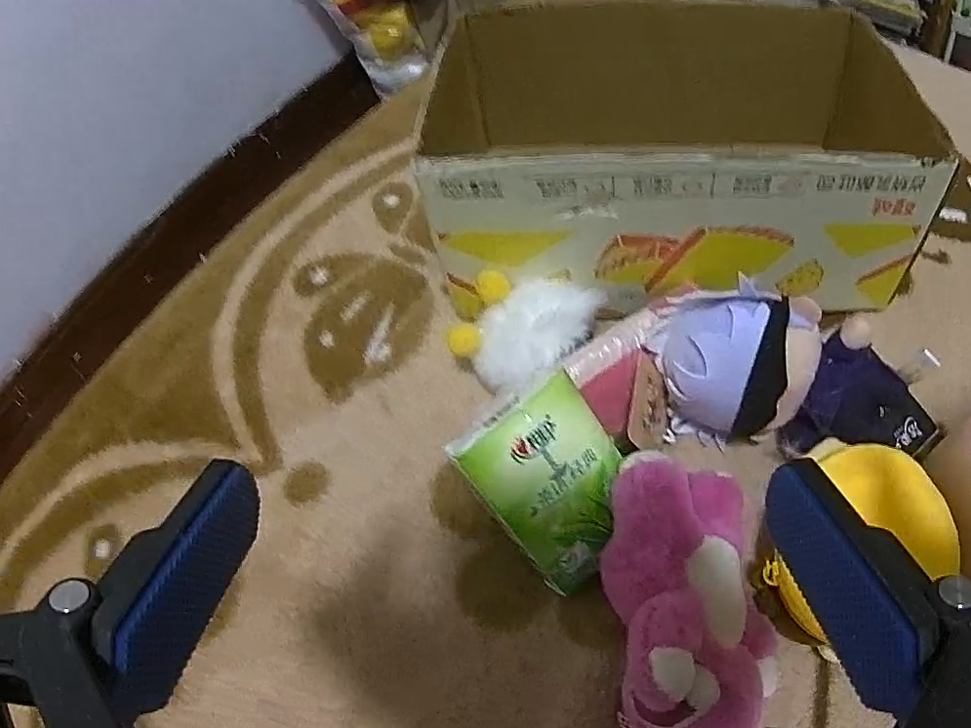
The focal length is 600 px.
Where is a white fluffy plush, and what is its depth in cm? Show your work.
Position in the image: (533, 327)
Endpoints: (478, 377), (582, 284)
Apparent size = √((582 − 478)² + (377 − 284)²) = 140 px
True size ≈ 6.4 cm
Depth = focal length × true size / apparent size = 600 × 6.4 / 140 = 27.4 cm
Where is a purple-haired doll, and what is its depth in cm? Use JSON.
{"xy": [726, 366], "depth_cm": 22.1}
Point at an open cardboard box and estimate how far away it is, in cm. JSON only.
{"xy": [679, 200], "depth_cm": 23.8}
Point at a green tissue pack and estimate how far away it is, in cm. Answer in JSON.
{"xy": [541, 473], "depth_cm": 20.9}
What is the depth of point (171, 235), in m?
1.051
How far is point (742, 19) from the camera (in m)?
0.306
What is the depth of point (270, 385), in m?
0.318
